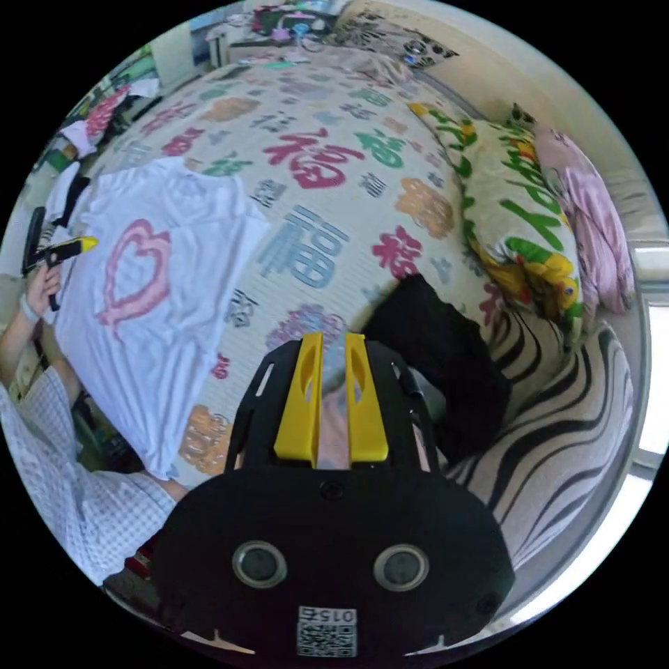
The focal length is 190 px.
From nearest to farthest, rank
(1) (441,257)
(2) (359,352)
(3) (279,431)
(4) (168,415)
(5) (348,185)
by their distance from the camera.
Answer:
(3) (279,431)
(2) (359,352)
(4) (168,415)
(5) (348,185)
(1) (441,257)

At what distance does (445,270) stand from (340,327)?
292 mm

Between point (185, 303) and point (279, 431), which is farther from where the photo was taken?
point (185, 303)

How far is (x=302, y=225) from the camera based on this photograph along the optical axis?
0.306 m

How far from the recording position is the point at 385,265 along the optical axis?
13.87 inches

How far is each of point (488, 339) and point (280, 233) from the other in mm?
587

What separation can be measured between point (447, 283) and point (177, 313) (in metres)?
0.554

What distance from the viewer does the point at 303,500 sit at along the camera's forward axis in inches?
1.64

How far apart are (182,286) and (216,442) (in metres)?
0.287

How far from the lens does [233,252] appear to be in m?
0.284

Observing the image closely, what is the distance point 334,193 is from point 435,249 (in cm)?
25.5

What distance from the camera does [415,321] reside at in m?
0.338

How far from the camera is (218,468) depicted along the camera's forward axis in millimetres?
299

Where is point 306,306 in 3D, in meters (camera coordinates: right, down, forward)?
(-0.049, -0.058, 0.320)

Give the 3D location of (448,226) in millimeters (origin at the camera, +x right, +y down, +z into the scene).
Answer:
(285, -286, 394)

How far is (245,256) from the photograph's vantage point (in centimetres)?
28.9

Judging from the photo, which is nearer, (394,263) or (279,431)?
(279,431)

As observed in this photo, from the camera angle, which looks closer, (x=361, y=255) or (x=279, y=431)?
(x=279, y=431)

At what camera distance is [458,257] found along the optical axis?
0.406 m

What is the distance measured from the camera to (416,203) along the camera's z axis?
1.198ft

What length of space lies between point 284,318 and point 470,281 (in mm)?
461

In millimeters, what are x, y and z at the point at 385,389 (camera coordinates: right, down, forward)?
(22, 21, 80)

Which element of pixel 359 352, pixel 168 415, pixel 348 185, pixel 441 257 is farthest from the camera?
pixel 441 257
